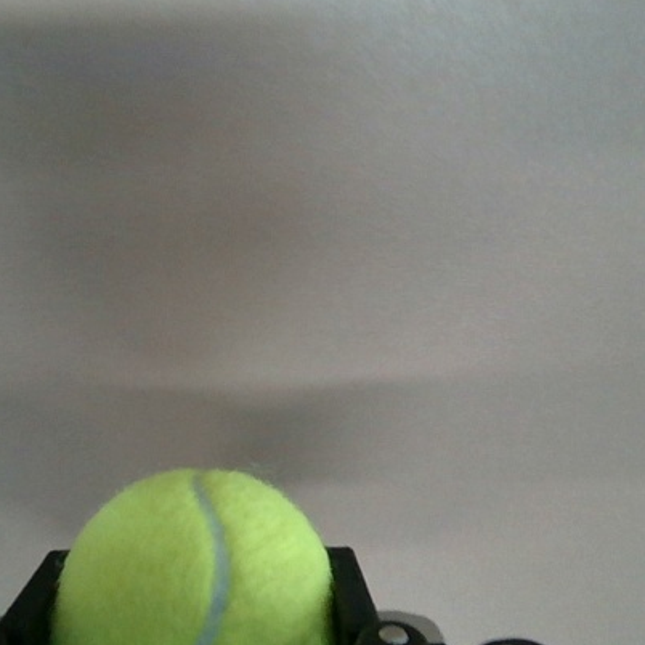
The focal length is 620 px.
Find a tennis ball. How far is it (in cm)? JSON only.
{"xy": [193, 605], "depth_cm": 11.3}
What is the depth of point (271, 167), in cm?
15.2
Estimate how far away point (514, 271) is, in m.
0.164
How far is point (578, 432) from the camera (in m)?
0.187
